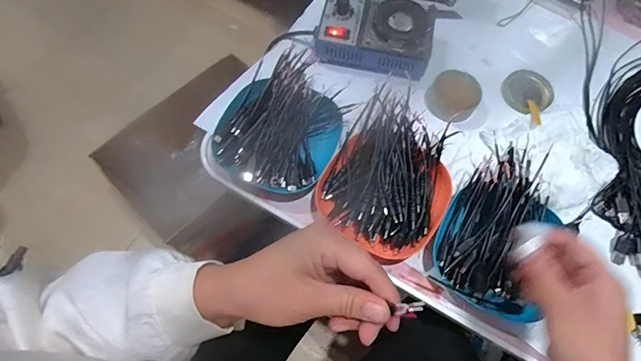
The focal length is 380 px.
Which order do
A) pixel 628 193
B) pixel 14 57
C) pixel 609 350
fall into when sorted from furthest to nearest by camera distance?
1. pixel 14 57
2. pixel 628 193
3. pixel 609 350

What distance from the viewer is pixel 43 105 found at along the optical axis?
1.22 m

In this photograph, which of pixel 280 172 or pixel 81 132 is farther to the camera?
pixel 81 132

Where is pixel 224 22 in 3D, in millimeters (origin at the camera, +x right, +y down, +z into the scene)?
(-322, -538, 1332)

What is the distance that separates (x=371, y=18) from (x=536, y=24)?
270 mm

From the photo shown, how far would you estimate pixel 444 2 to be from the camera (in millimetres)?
563

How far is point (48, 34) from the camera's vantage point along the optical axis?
1.24m

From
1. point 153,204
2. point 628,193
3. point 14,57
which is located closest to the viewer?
point 628,193

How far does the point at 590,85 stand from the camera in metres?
0.51

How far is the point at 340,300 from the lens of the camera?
0.26m

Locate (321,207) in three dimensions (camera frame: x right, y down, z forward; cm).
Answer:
(0.3, 3.2, 44.4)

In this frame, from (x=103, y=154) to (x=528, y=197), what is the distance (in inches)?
30.29

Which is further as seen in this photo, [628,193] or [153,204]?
[153,204]

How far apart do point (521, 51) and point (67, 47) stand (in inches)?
53.83

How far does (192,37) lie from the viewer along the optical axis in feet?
4.62

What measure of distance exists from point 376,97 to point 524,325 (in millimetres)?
300

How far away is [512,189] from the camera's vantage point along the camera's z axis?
40.0 centimetres

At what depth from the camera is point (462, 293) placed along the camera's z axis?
39.2cm

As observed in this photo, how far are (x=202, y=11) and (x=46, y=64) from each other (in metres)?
0.53

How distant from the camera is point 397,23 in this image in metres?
0.49

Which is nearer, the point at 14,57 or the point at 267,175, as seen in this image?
the point at 267,175

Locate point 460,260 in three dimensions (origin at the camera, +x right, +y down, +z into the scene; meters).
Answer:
(0.151, 0.086, 0.399)

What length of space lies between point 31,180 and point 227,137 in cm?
83.0
